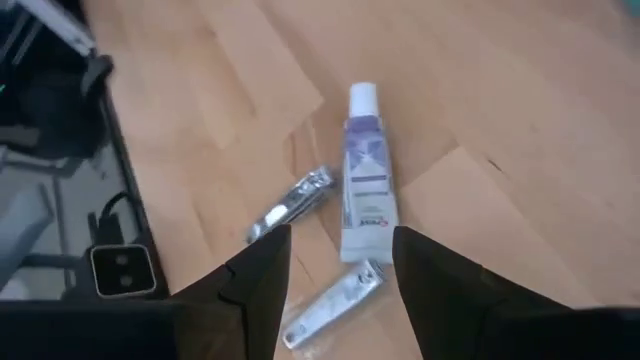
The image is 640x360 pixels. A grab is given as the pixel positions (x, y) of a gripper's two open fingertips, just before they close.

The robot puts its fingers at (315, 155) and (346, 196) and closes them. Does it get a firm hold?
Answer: No

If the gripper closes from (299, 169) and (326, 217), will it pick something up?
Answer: Yes

